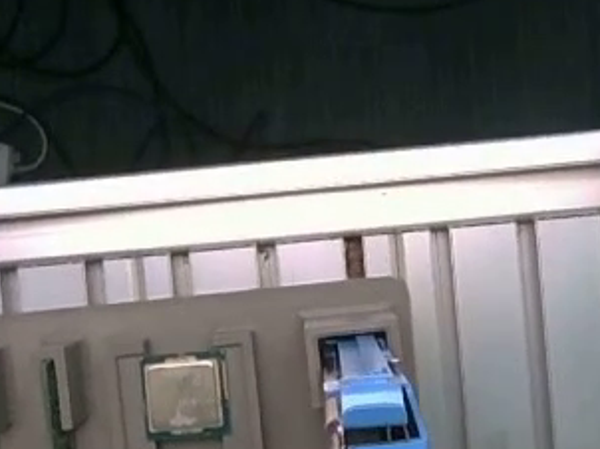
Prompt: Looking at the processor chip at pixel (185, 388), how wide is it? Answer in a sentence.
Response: I'd estimate 1.4 inches.

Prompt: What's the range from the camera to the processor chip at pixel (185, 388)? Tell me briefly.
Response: About 13.4 inches.

